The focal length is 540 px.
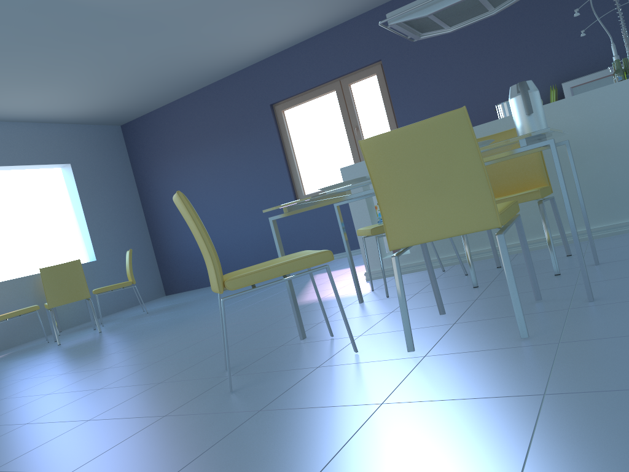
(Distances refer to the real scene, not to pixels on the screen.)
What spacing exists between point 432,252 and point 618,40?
9.37 ft

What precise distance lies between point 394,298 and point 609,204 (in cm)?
132

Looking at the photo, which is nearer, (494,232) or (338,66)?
(494,232)

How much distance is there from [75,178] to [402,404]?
21.5 ft

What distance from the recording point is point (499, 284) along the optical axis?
249 cm

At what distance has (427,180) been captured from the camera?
1.67 meters

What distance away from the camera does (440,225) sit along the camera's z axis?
168cm

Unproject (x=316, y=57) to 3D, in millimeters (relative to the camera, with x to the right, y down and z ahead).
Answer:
(17, -2003, 6114)

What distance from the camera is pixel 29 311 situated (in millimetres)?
5245

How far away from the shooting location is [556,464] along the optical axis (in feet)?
2.94

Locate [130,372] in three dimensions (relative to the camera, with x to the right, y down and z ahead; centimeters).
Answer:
(-90, 67, 266)

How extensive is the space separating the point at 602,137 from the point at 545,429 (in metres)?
2.42

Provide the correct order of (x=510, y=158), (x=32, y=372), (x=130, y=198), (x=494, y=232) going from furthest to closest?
1. (x=130, y=198)
2. (x=32, y=372)
3. (x=494, y=232)
4. (x=510, y=158)

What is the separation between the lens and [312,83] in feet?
20.3

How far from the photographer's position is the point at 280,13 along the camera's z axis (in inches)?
206

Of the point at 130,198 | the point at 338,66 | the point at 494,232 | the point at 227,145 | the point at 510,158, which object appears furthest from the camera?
the point at 130,198

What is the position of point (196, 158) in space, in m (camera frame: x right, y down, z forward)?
(-1.55, -1.01, 7.15)

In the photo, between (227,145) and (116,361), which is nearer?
(116,361)

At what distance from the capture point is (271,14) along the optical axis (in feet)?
17.0

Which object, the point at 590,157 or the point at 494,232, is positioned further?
the point at 494,232

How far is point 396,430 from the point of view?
1187mm

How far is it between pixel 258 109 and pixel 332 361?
16.8ft

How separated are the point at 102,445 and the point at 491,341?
1.21 m
